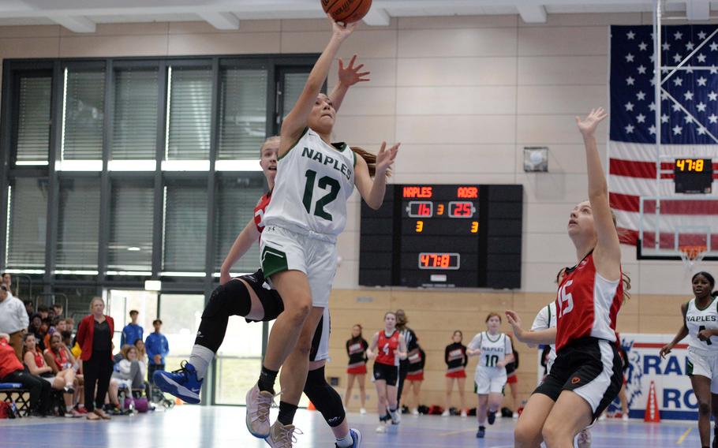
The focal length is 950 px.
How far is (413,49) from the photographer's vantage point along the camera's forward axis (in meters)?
22.9

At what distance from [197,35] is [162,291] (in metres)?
6.57

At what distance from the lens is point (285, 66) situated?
23750 mm

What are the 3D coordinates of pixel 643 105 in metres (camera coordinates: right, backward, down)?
(6.44, -21.48, -2.69)

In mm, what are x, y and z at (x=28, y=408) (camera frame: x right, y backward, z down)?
(-5482, -15758, 3072)

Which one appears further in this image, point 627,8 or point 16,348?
point 627,8

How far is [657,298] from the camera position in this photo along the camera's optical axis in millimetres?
21203

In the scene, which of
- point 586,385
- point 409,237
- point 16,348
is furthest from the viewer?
point 409,237

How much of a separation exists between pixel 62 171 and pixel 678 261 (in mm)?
15318

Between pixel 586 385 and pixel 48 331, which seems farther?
pixel 48 331

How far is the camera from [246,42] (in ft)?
78.5

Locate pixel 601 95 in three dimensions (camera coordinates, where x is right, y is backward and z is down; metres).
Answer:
(5.58, -21.84, -2.97)

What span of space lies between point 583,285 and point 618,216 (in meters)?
16.5

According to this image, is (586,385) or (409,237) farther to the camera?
(409,237)

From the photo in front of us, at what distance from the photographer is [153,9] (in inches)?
840

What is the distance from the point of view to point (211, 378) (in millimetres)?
23078

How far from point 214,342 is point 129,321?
18.8 metres

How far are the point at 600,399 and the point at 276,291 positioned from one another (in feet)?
7.21

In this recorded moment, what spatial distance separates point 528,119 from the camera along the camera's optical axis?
2219 centimetres

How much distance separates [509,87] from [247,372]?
929cm

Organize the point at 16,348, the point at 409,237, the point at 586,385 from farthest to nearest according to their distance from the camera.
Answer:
the point at 409,237
the point at 16,348
the point at 586,385

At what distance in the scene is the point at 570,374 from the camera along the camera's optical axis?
526cm

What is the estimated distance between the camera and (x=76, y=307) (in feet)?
78.4
